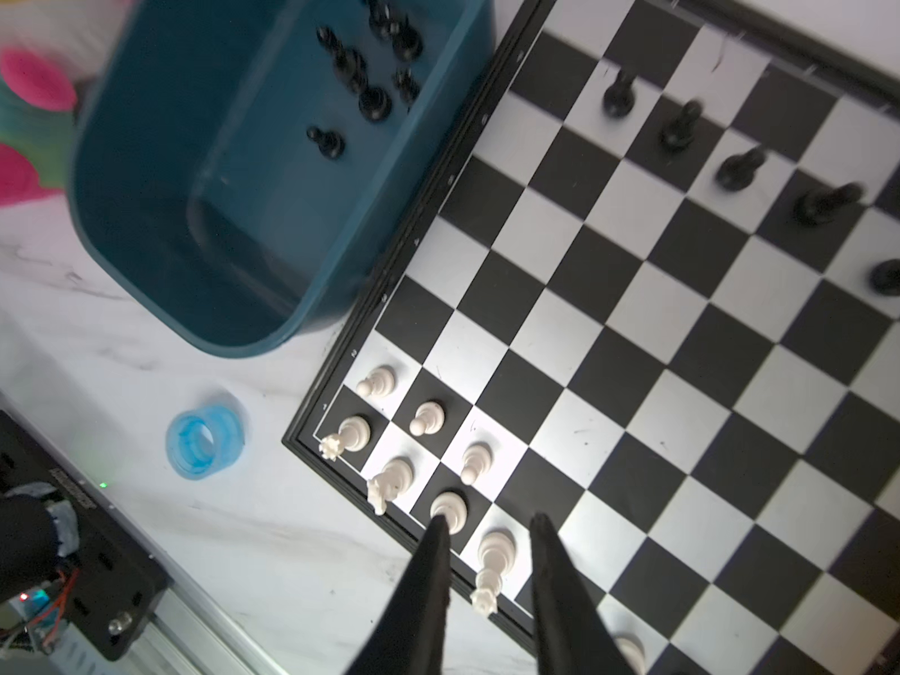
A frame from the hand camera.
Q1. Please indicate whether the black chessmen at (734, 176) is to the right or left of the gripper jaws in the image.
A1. right

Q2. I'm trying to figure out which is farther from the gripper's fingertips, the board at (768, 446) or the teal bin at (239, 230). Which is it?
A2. teal bin

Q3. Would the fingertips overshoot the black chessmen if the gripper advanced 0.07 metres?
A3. No.

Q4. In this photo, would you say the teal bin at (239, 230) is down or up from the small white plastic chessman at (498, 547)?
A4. up

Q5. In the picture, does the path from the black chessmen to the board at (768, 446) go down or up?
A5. down

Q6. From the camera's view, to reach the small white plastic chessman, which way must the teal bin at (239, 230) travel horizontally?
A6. right

